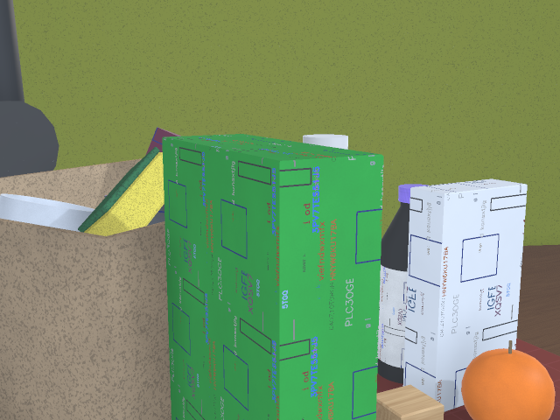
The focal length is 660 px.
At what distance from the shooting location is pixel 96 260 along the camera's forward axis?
0.42m

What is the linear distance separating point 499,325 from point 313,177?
1.067 feet

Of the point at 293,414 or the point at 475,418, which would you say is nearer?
the point at 293,414

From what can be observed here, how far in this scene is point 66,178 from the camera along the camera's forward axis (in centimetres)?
74.6

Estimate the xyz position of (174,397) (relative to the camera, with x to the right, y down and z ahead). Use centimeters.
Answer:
(-7.3, 13.1, 46.0)

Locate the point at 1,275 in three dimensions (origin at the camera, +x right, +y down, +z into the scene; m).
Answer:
(-0.200, 0.047, 0.475)

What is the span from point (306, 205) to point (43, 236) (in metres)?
0.22

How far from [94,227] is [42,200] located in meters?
0.12

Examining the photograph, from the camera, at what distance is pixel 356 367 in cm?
33.9

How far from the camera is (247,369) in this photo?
0.35 meters

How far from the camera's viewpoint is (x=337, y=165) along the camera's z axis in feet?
1.02

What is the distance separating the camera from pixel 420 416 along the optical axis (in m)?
0.47

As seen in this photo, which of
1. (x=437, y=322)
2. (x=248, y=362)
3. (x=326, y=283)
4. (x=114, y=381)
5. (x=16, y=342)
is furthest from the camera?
(x=437, y=322)

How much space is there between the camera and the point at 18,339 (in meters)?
0.48

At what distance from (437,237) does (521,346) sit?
240mm

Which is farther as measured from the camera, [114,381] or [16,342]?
[16,342]

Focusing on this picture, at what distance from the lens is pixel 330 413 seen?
0.34 m
